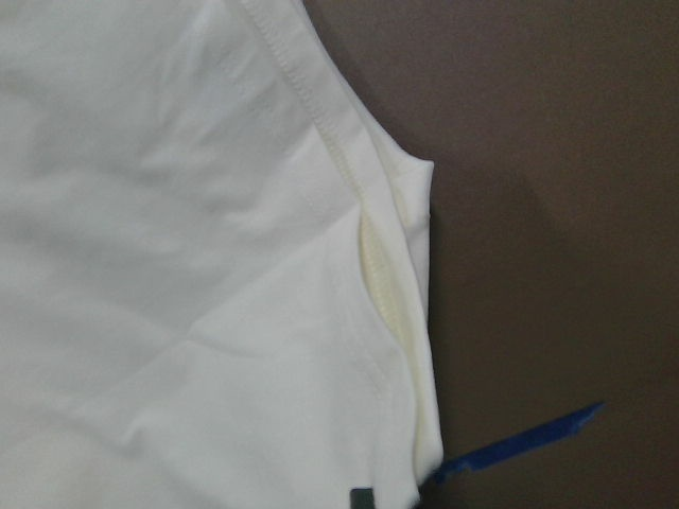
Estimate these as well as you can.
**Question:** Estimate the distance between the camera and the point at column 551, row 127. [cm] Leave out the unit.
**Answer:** 21.1

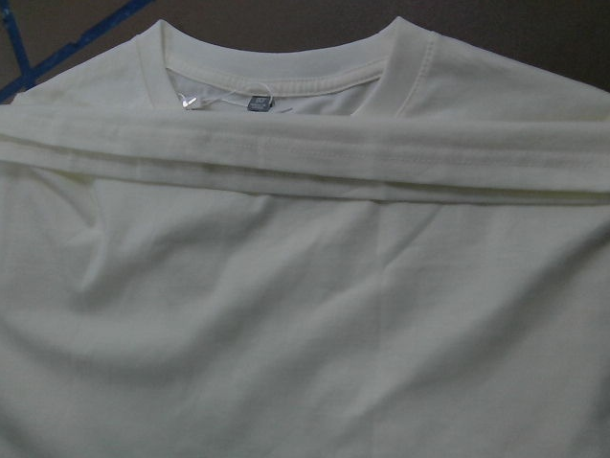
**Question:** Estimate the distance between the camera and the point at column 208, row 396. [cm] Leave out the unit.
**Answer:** 29.1

